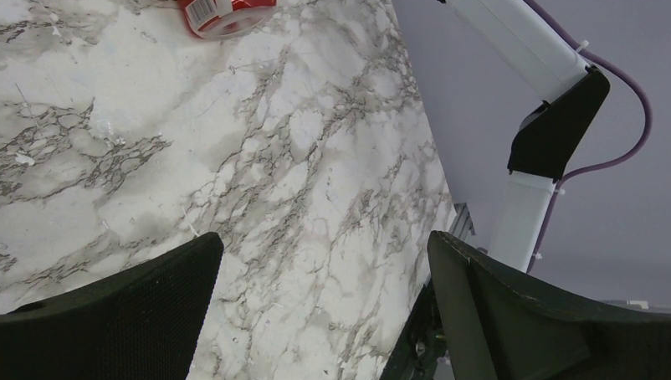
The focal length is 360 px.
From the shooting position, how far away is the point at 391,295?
529 mm

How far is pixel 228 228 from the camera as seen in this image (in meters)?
0.319

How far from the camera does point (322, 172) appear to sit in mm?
438

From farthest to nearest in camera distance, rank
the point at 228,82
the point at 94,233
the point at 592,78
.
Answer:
1. the point at 592,78
2. the point at 228,82
3. the point at 94,233

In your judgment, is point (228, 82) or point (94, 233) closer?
point (94, 233)

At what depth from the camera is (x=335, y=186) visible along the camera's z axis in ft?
1.495

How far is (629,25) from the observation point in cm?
56.3

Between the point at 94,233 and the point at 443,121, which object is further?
the point at 443,121

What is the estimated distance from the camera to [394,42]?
26.25 inches

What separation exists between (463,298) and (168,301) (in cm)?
8.7

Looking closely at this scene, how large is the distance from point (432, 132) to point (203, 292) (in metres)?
0.732

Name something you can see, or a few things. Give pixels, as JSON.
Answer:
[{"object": "orange bottle", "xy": [230, 2]}]

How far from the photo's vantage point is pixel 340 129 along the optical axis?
1.584ft

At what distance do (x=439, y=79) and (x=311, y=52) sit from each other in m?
0.375

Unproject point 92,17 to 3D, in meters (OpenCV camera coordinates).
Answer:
(-0.168, -0.120, 0.253)

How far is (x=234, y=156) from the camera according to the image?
1.100 ft

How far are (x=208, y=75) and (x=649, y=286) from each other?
91.1 centimetres

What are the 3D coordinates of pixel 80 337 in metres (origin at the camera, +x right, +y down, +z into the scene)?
(-0.048, 0.028, 0.069)
